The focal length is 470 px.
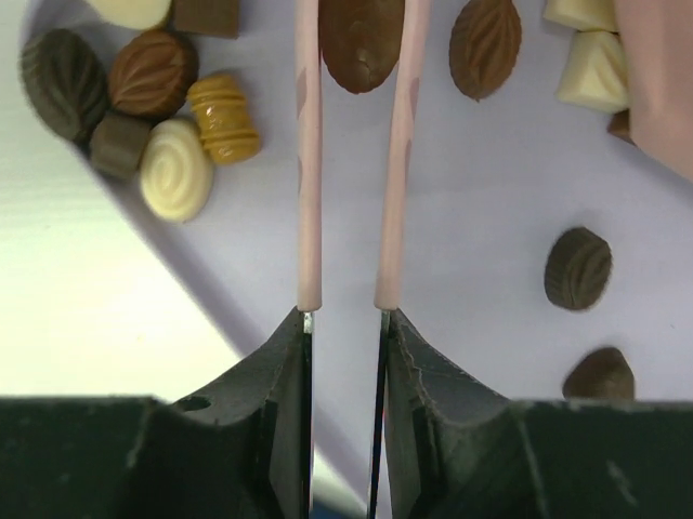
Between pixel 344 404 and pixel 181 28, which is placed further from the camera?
pixel 344 404

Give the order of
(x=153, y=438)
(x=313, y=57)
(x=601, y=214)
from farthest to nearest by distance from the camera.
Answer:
(x=601, y=214), (x=313, y=57), (x=153, y=438)

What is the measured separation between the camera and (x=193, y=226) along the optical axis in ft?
0.619

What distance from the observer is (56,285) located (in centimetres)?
19.3

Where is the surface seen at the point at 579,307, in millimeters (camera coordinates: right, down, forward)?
(99, 20, 196)

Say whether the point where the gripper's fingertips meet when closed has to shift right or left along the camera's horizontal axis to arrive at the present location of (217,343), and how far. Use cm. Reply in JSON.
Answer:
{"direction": "left", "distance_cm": 5.6}

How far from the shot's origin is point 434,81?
0.181 metres

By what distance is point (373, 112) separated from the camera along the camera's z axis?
0.182 m

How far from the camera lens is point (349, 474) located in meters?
0.220

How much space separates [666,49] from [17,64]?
0.725 ft

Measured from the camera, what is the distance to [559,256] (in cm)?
19.5

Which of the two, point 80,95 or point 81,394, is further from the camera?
point 81,394

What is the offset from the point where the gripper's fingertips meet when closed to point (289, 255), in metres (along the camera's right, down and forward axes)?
(-0.024, -0.019, 0.045)

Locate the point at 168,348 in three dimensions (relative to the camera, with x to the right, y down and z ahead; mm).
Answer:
(-77, 39, 203)

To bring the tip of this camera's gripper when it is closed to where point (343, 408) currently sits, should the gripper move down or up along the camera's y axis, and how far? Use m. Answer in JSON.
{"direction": "down", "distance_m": 0.051}

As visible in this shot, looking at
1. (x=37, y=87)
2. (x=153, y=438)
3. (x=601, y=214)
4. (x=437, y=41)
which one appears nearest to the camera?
(x=153, y=438)

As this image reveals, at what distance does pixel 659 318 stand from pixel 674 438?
22.2cm

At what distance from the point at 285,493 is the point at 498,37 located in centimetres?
16.1

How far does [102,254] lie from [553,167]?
7.47 inches

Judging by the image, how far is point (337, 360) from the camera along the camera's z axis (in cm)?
20.8

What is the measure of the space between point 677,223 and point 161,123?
8.59 inches

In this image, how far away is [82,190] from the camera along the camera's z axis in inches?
7.26

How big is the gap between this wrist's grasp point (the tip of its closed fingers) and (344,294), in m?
0.051

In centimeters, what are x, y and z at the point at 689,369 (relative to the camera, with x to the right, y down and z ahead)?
(16.6, 5.3, 22.3)

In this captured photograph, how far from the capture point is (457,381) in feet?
0.281

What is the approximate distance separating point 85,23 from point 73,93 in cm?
3.1

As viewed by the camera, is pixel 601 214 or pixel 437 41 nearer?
pixel 437 41
